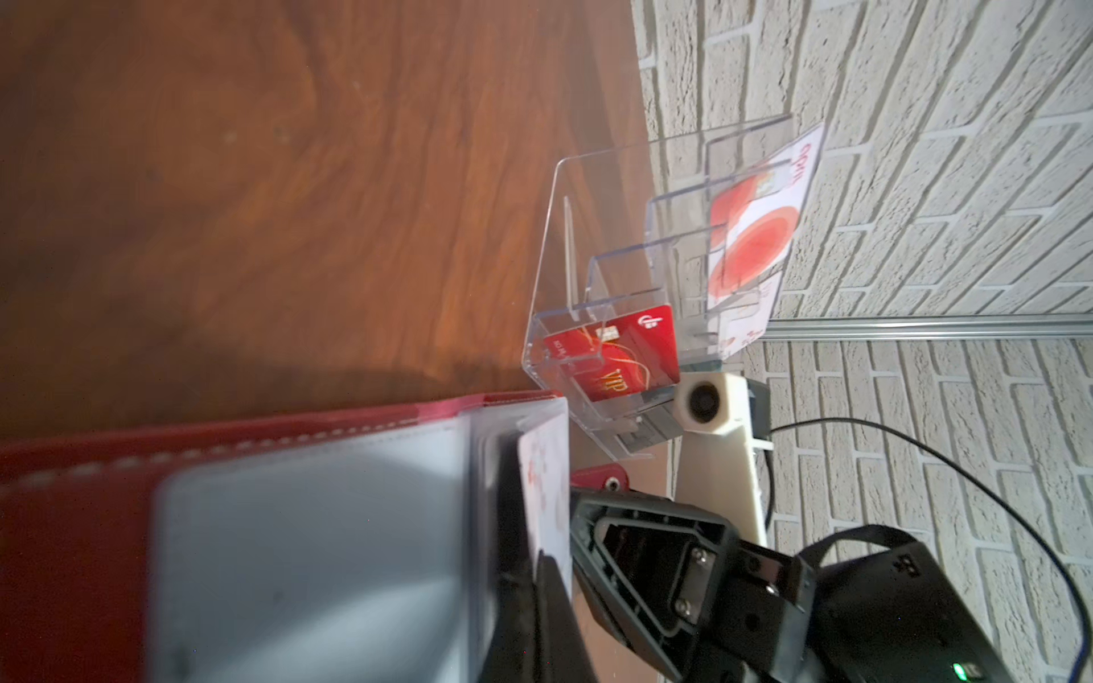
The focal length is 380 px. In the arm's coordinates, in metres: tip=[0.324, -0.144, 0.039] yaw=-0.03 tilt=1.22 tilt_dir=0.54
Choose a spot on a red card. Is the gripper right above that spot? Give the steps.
Red card: pixel (639, 363)
Spot straight below the gripper: (467, 562)
Gap right in the picture ≈ 0.104 m
Gap up in the picture ≈ 0.053 m
Picture right, in the arm's axes = (cos(yaw), sin(yaw)) = (cos(-0.03), sin(-0.03)) = (1.000, -0.030)
Picture up, in the arm's axes = (-sin(yaw), cos(yaw)) = (0.030, 1.000)
Move = gap right × picture right + gap up × picture up = 0.104 × (1.000, -0.030) + 0.053 × (0.030, 1.000) = (0.106, 0.050) m
Target = tip + move = (0.324, -0.144) + (0.106, 0.050) = (0.430, -0.094) m
Length of the move = √(0.106² + 0.050²) = 0.117 m
Lined up (within 0.02 m)? 0.117 ≥ 0.02, so no
